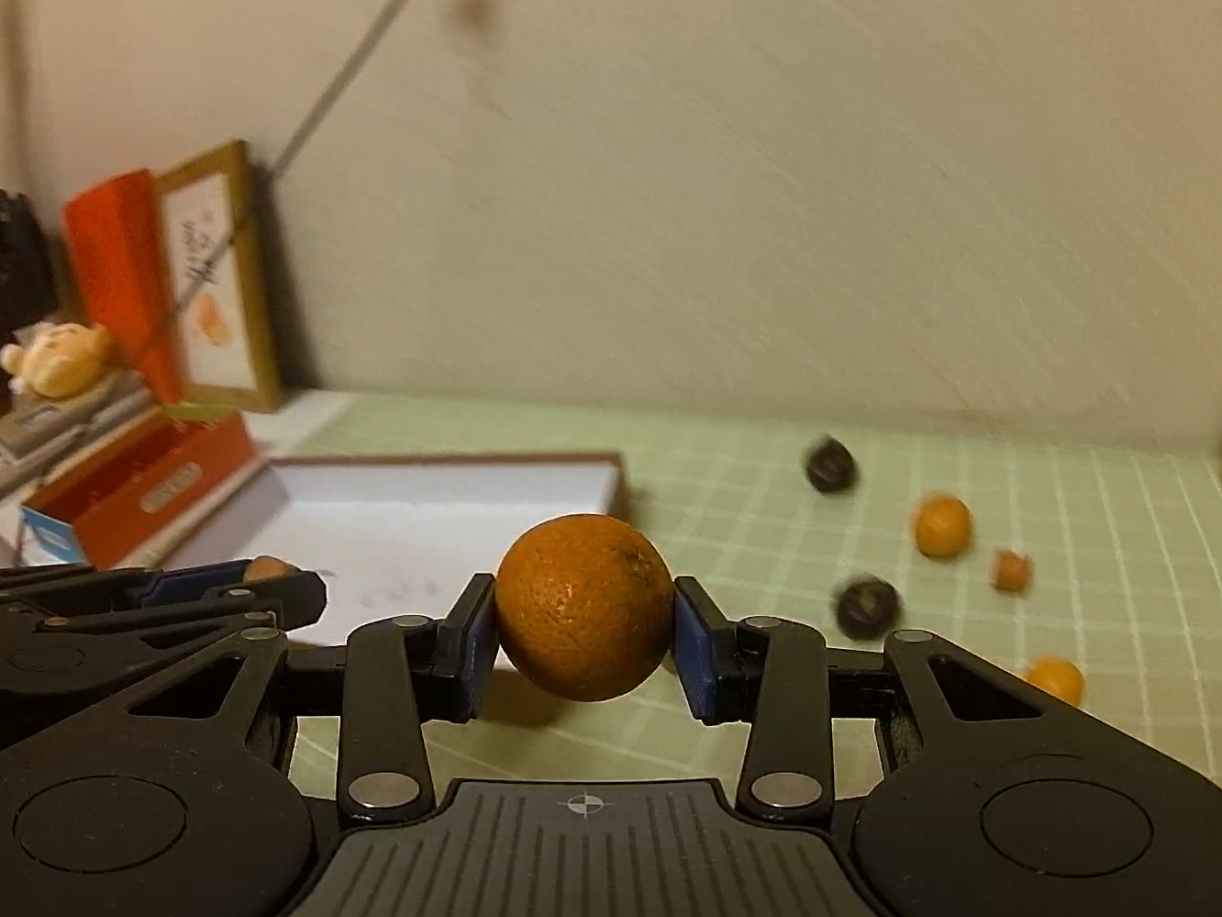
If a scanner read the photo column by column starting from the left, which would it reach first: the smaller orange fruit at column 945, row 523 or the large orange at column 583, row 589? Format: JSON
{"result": "the large orange"}
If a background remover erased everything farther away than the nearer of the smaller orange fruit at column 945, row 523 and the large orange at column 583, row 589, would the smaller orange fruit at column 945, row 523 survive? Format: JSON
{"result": "no"}
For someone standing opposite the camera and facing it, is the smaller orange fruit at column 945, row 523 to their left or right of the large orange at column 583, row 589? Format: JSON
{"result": "left"}
